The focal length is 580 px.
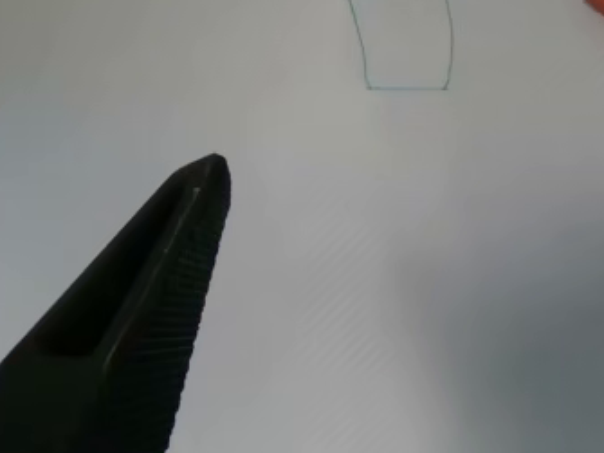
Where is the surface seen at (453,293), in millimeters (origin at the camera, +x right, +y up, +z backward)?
(76, -33, -285)

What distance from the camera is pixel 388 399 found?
0.970ft

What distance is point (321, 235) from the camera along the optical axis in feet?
0.979

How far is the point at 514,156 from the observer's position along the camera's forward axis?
273 mm

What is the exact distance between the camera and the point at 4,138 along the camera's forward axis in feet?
1.094

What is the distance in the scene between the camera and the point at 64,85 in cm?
32.4

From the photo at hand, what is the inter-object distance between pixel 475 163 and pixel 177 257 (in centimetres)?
20.8

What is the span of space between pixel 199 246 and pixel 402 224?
0.621 feet

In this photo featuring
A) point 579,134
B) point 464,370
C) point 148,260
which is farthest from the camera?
point 464,370

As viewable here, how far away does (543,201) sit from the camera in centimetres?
27.2

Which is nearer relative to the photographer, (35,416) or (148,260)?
(35,416)

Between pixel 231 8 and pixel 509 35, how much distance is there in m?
0.141

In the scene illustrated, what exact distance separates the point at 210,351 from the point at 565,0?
25.1 centimetres

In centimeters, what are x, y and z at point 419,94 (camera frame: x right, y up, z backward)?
(5.9, 6.5, -28.2)

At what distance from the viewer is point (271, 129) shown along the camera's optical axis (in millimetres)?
300

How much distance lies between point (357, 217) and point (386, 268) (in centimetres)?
2.9

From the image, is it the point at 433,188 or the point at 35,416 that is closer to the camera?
the point at 35,416

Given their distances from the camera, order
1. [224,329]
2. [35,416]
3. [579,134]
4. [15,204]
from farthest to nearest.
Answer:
1. [15,204]
2. [224,329]
3. [579,134]
4. [35,416]

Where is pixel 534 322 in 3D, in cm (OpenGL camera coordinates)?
(11.5, -4.8, -27.7)

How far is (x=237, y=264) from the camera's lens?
0.309 m

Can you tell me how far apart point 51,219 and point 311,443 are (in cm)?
17.9

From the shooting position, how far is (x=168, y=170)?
0.314m

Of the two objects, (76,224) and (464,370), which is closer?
(464,370)
